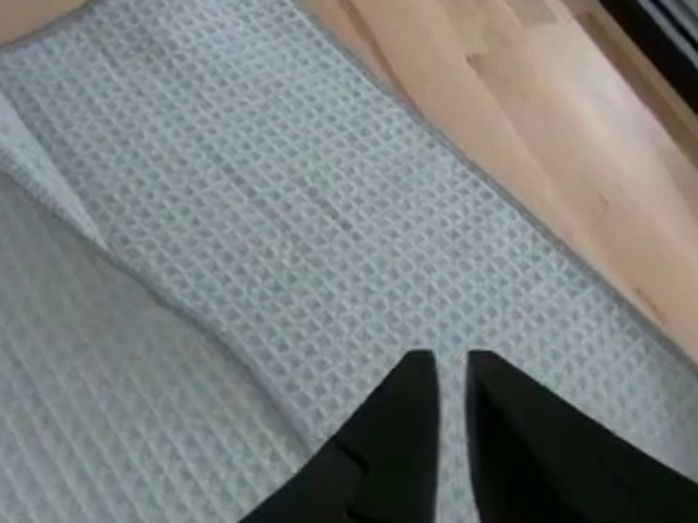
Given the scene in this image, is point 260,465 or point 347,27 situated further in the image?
point 347,27

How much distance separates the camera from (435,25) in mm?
368

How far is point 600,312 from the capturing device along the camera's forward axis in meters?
0.287

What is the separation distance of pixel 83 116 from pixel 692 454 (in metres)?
0.286

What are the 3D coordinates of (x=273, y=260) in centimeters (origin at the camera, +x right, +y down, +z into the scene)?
(-3.0, 0.0, 28.7)

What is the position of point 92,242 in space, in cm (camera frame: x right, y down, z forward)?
(-9.9, -0.7, 28.4)

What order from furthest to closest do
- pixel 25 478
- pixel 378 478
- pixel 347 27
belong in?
pixel 347 27 > pixel 25 478 > pixel 378 478

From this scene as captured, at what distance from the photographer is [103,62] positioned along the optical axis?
33.5cm

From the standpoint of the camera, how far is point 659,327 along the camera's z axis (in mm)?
285

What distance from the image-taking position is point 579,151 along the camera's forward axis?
33.2 centimetres

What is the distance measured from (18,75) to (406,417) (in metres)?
0.307

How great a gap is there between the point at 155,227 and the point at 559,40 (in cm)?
22.9

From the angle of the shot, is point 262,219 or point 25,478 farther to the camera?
point 262,219

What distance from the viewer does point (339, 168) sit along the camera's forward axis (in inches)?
12.37

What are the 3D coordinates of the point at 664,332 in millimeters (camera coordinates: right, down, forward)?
(130, 29, 284)

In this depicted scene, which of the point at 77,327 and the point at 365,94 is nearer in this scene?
the point at 77,327

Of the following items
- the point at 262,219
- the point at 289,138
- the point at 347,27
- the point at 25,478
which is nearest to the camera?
the point at 25,478

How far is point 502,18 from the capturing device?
1.232 ft

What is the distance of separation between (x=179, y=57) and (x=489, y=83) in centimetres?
14.9

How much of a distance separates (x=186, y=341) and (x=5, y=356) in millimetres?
62

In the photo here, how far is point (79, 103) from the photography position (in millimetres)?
321

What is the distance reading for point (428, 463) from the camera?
0.072 metres

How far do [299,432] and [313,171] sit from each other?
117mm
